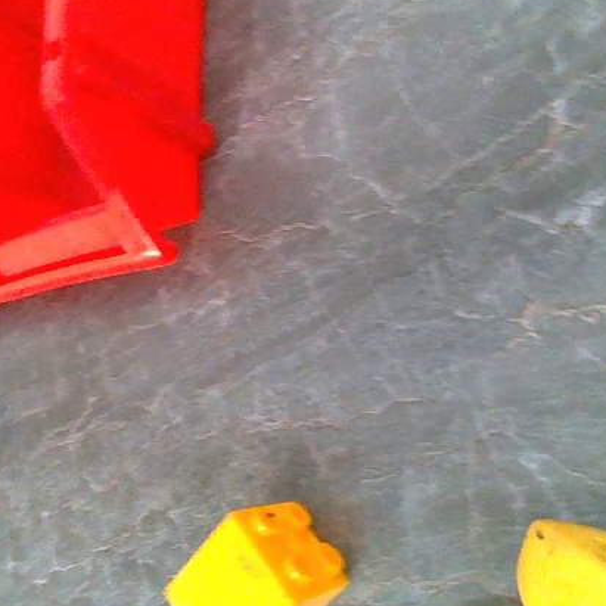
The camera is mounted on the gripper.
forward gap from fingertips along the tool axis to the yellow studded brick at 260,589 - 1.7 inches
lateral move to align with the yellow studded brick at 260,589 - Right 0.3 inches
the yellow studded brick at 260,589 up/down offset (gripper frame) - Down 2.4 inches
